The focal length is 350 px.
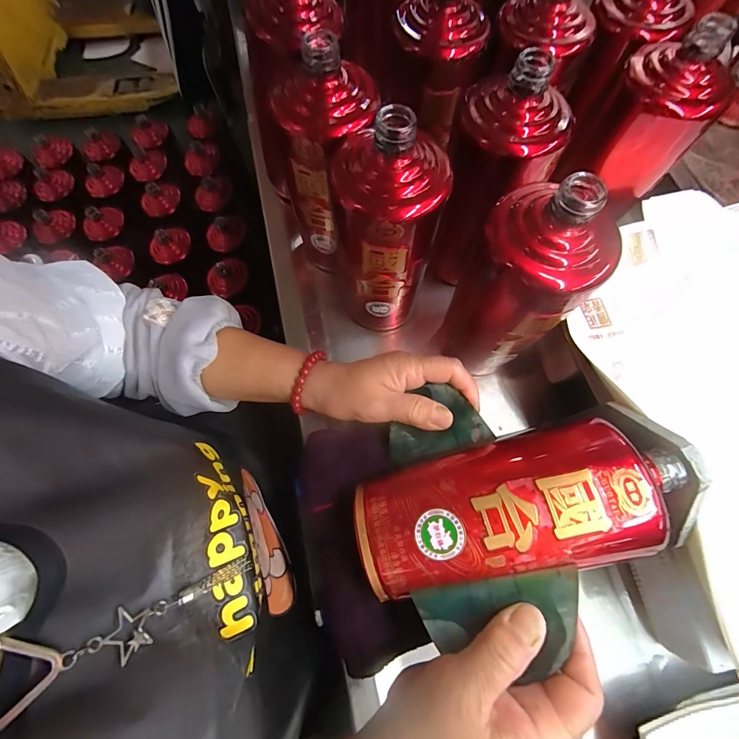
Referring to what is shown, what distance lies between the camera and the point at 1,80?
1.364m

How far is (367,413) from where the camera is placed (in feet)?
0.870

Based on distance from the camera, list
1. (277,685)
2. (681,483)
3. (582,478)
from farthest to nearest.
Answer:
(277,685), (681,483), (582,478)

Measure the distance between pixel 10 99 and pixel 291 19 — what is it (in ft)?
6.692

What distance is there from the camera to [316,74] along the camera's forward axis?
237 mm

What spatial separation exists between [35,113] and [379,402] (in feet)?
7.087

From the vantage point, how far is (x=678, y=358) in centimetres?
31.5

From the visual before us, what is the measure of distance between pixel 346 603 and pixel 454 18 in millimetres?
452

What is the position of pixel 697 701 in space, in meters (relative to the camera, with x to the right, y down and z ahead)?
(0.240, 0.242, 0.254)

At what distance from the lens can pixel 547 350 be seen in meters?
0.320

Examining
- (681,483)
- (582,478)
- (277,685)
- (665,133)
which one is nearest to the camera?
(582,478)

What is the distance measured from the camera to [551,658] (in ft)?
0.610

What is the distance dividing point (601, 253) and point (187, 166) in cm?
81.8

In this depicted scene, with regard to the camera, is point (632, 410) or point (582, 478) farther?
point (632, 410)

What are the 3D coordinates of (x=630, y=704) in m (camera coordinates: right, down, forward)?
(0.206, 0.266, 0.275)

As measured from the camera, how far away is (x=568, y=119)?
0.816ft

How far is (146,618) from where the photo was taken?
0.536 ft

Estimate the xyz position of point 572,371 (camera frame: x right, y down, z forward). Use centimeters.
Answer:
(18.7, 0.1, 32.0)

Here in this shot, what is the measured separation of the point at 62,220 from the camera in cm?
70.3

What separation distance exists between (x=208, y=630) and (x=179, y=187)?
31.77 inches

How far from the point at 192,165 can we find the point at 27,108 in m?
1.441

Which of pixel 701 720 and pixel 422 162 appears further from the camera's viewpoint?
pixel 701 720

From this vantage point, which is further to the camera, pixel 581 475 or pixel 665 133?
pixel 665 133
